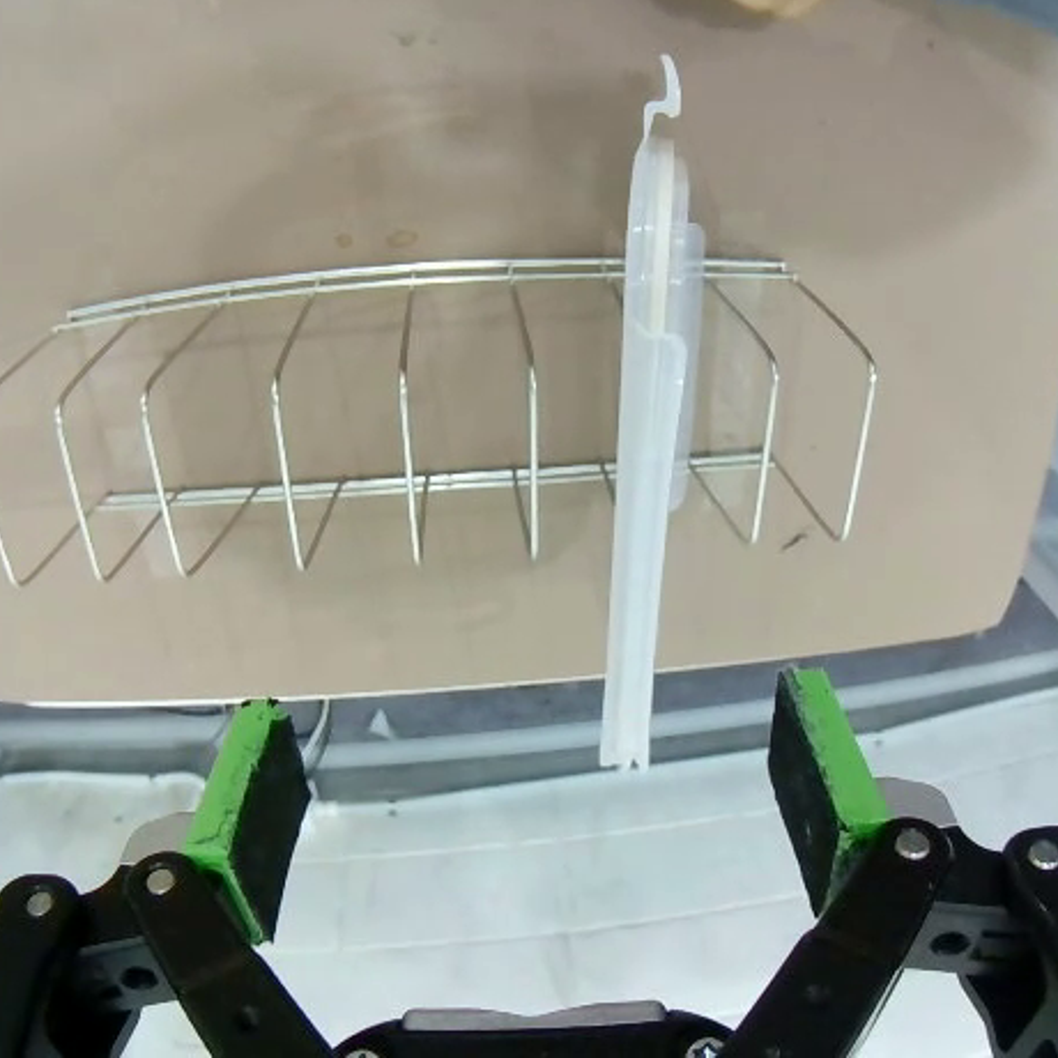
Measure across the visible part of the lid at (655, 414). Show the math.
Real size: about 1.6 cm
Edges: (620, 413), (688, 416)
Size in pixels = sqrt((688 - 620)^2 + (416 - 413)^2) = 68 px
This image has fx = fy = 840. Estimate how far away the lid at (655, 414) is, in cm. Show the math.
Distance = focal length * real size / size in pixels = 840 * 1.6 / 68 = 19.8 cm
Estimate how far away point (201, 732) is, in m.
1.642
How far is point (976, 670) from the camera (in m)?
1.688
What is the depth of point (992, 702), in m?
1.735
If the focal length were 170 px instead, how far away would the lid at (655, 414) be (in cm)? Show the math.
Distance = focal length * real size / size in pixels = 170 * 1.6 / 68 = 4.0 cm
